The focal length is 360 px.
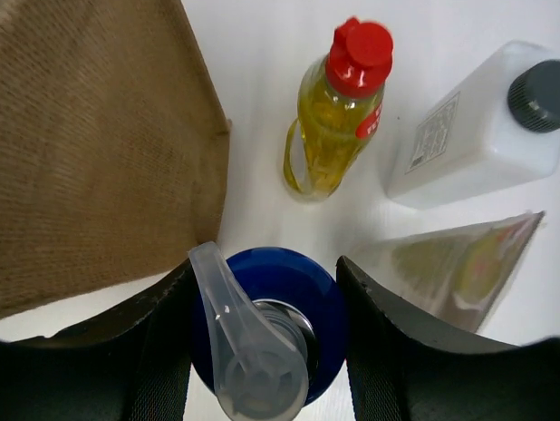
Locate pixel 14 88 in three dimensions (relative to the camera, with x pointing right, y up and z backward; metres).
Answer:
(-0.069, 0.032, -0.091)

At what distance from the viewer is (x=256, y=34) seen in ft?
1.21

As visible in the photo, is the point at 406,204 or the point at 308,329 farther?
the point at 406,204

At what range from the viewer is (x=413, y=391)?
6.5 centimetres

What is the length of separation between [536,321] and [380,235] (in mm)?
175

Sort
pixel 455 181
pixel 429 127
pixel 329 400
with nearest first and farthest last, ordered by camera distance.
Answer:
pixel 455 181 < pixel 429 127 < pixel 329 400

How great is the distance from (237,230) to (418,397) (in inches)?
11.37

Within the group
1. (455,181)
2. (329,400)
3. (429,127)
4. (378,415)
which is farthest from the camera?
(329,400)

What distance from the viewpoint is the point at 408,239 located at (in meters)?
0.25

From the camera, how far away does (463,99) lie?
0.23 metres

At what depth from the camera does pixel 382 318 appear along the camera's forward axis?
0.09m

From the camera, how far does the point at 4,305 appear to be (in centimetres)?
9.6

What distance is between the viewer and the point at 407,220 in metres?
0.35

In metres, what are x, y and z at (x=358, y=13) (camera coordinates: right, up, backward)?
(0.083, 0.209, -0.376)

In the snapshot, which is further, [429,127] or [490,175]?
[429,127]

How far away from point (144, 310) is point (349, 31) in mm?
137

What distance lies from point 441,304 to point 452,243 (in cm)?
3.8

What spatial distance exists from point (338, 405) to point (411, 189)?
0.21m

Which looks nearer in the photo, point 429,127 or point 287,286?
point 287,286

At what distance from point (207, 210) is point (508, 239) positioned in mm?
225

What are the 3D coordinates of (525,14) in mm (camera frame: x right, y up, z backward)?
(265, 211, -383)

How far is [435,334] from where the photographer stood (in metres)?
0.07

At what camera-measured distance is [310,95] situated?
19.3cm
